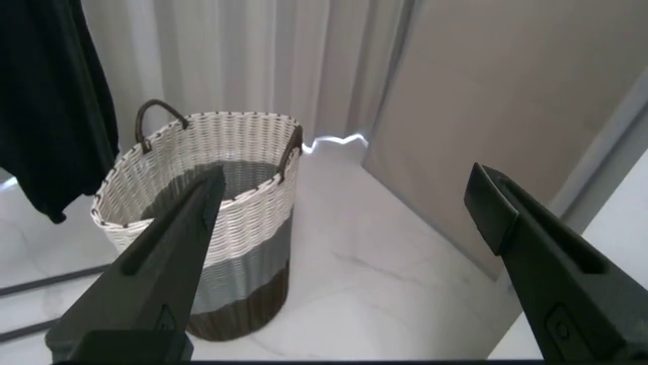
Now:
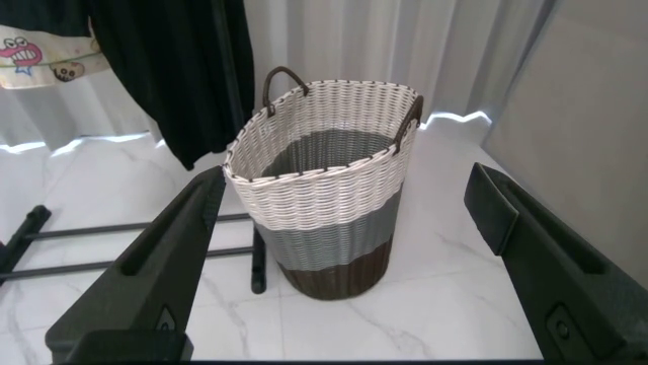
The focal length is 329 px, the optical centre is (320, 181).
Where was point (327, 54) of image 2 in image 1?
[207, 84]
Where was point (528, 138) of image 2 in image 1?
[397, 156]
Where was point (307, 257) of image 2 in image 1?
[200, 298]
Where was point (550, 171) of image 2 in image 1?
[417, 183]
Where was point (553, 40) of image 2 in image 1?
[406, 73]
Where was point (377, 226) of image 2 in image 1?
[271, 255]
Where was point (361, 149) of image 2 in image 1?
[250, 179]
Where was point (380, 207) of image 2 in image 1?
[271, 236]
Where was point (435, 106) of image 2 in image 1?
[318, 131]
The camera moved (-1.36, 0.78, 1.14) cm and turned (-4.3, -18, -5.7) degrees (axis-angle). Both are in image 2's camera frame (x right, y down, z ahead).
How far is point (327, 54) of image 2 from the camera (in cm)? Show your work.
In image 1: (207, 84)
Lens distortion: small
Without the rotation = (207, 84) rotated by (4.3, 18, 5.7) degrees = (324, 57)
Shift in x = 324 - 327 = -3 px, too small to triangulate
Depth: about 132.7 cm
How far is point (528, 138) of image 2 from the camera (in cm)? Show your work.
In image 1: (397, 156)
Lens distortion: small
Without the rotation = (397, 156) rotated by (4.3, 18, 5.7) degrees = (524, 140)
Shift in x = 524 - 528 = -4 px, too small to triangulate
Depth: about 121.0 cm
